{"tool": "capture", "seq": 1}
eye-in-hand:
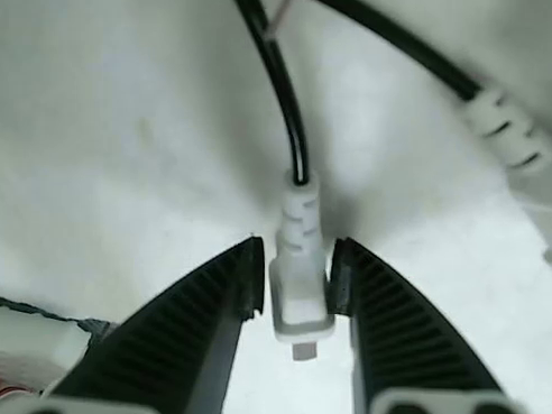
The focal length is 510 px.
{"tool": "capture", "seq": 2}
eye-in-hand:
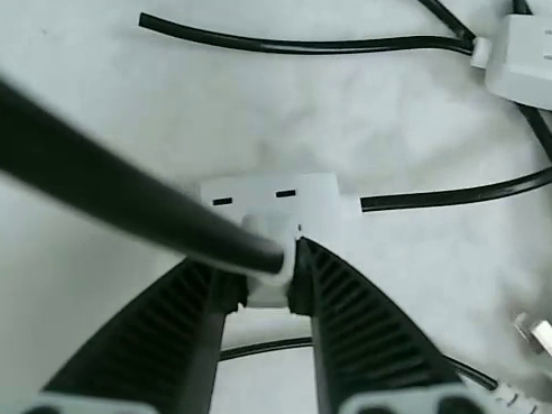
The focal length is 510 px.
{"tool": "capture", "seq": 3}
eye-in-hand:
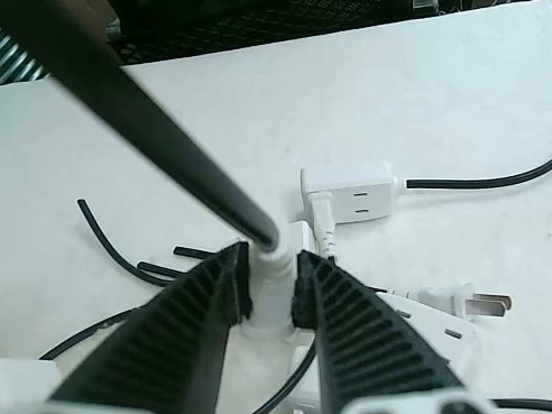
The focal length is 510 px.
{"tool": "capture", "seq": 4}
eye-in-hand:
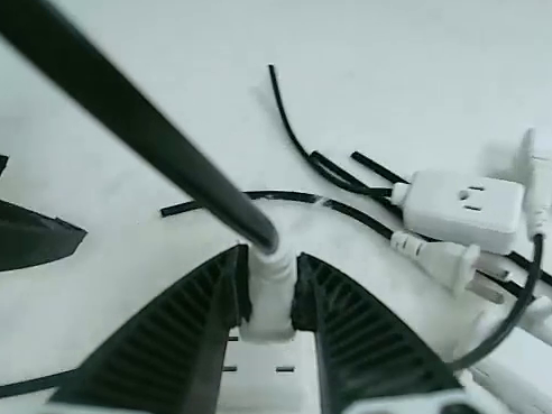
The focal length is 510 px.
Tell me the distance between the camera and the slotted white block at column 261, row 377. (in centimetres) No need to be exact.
22 centimeters
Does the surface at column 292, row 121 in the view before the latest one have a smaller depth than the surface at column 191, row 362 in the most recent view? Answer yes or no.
no
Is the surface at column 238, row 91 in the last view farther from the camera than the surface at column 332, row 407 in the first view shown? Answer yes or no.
yes
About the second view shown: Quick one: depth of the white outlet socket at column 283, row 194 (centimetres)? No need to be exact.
19 centimeters
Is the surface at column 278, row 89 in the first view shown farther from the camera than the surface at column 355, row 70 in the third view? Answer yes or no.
no
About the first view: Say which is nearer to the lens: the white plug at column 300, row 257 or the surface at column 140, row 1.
the surface at column 140, row 1
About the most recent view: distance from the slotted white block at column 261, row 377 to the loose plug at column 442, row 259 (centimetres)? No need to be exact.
9 centimeters
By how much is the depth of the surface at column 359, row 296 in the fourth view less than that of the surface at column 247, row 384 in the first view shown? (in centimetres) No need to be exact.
8 centimeters
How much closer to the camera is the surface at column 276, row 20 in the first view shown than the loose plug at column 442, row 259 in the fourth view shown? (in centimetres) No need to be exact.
14 centimeters
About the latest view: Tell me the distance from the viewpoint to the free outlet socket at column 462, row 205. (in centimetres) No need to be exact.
23 centimeters
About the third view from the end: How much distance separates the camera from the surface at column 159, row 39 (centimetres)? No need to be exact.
21 centimeters
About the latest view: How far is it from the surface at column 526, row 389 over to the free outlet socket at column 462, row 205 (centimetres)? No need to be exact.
8 centimeters
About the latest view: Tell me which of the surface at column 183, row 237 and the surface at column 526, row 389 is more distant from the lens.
the surface at column 183, row 237
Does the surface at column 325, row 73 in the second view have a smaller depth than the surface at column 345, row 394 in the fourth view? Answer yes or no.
no
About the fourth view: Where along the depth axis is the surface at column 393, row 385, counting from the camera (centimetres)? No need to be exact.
8 centimeters
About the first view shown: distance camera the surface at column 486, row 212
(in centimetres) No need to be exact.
11 centimeters
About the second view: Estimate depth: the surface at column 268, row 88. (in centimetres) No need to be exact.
21 centimeters
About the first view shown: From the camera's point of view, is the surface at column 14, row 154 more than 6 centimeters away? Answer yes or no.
yes
